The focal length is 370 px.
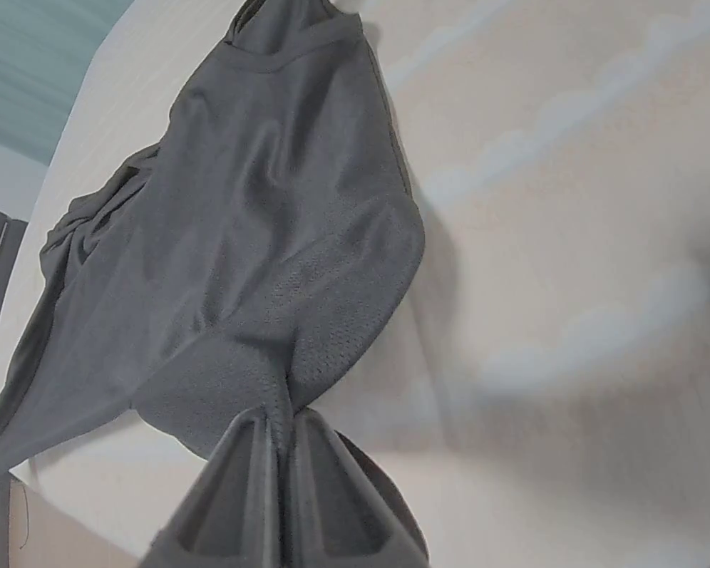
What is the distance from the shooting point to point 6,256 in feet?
5.28

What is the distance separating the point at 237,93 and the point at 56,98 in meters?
2.17

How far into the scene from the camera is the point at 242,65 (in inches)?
8.28

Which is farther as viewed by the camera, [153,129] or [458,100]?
[153,129]

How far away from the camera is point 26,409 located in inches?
12.38

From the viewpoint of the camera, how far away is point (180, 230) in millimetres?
224

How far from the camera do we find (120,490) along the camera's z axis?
8.99 inches

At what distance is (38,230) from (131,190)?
1.809 feet

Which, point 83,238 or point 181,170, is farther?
point 83,238

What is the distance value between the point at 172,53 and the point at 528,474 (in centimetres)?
54.5

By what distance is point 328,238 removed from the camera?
147 mm

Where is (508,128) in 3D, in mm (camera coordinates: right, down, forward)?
(65, -60, 140)

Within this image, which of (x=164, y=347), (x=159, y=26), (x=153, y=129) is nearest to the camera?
(x=164, y=347)

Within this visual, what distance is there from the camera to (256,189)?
0.18 m

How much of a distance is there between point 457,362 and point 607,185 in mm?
80

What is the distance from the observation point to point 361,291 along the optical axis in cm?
13.8

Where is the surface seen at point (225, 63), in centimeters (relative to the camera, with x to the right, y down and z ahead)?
(-8.6, -15.5, 21.9)

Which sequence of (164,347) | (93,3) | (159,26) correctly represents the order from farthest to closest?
(93,3)
(159,26)
(164,347)

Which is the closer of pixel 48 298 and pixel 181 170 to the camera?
pixel 181 170

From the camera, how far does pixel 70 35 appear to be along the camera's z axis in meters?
1.16

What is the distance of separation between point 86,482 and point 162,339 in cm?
19.1

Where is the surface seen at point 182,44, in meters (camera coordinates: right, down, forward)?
(-0.217, -0.312, 0.382)

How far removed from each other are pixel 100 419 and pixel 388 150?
277 millimetres
